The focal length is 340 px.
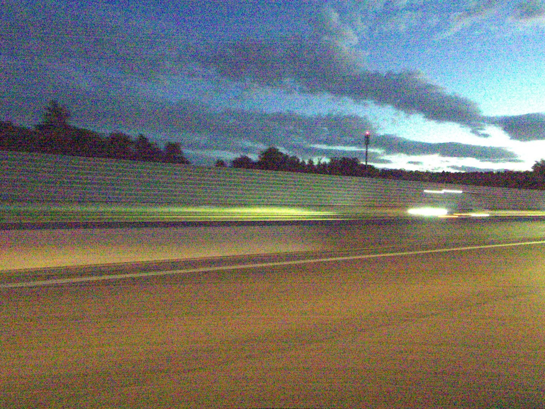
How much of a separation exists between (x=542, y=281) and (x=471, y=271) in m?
1.36

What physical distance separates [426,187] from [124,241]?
135ft

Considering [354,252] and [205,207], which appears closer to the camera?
[354,252]

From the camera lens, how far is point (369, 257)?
32.0 ft

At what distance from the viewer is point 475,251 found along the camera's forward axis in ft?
37.8

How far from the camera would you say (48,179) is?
77.4ft

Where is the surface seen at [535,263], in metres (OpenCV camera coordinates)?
(7.31, 1.57, 9.01)

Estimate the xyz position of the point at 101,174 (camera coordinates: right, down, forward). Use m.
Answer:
(-12.48, -2.09, 25.02)

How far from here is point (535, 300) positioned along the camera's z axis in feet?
17.8

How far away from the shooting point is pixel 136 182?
26.1 meters

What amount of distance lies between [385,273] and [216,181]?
2306cm

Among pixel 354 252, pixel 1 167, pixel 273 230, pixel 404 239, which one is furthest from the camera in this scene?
pixel 1 167

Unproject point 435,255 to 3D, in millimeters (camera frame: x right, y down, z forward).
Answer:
(5129, 1539, 10343)

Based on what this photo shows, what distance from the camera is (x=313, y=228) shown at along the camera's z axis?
415 inches

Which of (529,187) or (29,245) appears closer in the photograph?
(29,245)

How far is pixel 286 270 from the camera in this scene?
25.2 ft

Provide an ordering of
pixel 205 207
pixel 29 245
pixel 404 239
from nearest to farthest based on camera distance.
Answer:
pixel 29 245 < pixel 404 239 < pixel 205 207

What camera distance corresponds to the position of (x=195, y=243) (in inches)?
346

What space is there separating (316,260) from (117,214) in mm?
19532

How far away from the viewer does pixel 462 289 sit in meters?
6.12

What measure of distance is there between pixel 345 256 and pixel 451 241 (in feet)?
20.7

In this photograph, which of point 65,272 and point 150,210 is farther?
point 150,210

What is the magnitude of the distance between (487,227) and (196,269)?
13744 mm
